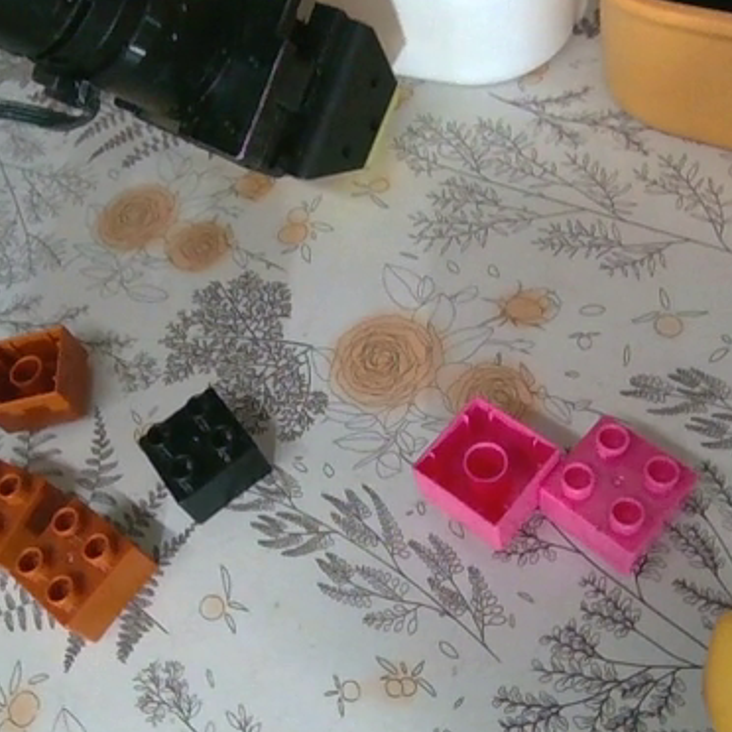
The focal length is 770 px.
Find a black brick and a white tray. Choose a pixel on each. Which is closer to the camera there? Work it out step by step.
Black brick: at (201, 451), depth ≈ 25.4 cm
White tray: at (488, 10), depth ≈ 30.4 cm
Depths: 25.4 < 30.4
Closer: black brick
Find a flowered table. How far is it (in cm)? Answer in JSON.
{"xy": [646, 246], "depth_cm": 28.1}
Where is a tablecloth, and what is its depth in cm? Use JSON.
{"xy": [549, 207], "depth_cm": 30.1}
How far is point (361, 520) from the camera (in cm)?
24.9
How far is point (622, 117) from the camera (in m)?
0.318
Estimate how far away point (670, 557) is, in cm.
22.1
